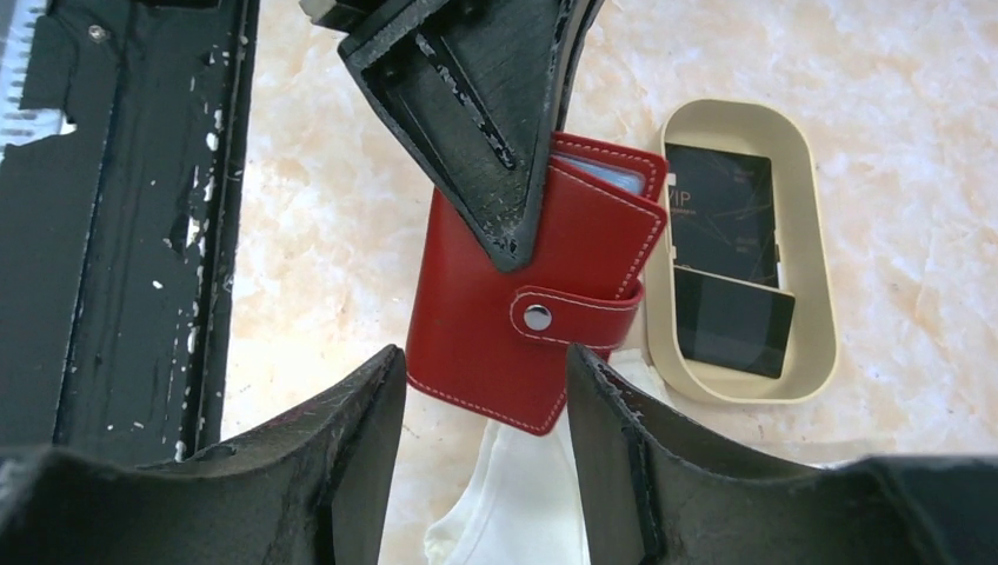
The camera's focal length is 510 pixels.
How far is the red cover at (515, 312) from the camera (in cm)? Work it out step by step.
Physical size ≈ 10.6 cm
Edge pixels: (483, 413), (573, 137)
Size in pixels = √((573 − 483)² + (413 − 137)²) = 290 px
Depth = focal length × physical size ÷ size in pixels = 510 × 10.6 ÷ 290 = 18.6 cm
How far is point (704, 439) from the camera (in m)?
0.082
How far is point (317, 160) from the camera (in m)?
0.323
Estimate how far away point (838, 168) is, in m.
0.370
